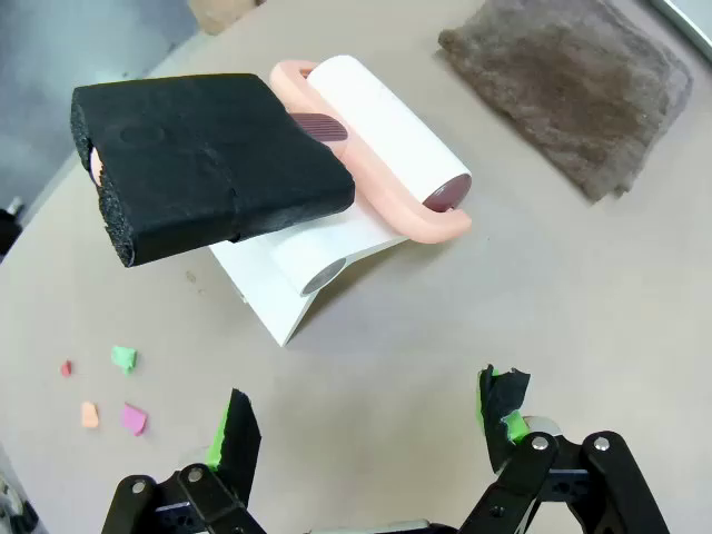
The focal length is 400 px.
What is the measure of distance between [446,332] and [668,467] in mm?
196

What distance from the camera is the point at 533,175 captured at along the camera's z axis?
9.32 inches

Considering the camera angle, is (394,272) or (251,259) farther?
(394,272)

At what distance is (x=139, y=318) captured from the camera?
0.257 m

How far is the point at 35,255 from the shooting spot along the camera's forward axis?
0.276 metres

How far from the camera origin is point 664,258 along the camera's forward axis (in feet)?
0.725

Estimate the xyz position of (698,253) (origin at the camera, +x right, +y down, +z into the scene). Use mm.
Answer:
(241, -25, 218)

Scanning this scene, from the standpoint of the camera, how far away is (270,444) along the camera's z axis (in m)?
0.238

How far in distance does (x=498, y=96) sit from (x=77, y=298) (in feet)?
1.133

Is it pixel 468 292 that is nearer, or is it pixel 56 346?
pixel 468 292

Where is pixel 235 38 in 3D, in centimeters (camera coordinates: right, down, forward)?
(-10.4, -20.3, 27.3)

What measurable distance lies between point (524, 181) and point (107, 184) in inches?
8.99

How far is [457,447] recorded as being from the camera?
0.741 ft

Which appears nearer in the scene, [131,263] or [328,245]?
[131,263]

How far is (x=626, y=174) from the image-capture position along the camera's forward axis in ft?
0.713

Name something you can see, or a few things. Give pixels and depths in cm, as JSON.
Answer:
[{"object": "black handle", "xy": [206, 155], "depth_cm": 11.9}, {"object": "worktop", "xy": [579, 312], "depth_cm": 22.5}]

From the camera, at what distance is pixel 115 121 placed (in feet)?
0.355

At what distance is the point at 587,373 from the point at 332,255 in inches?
7.07
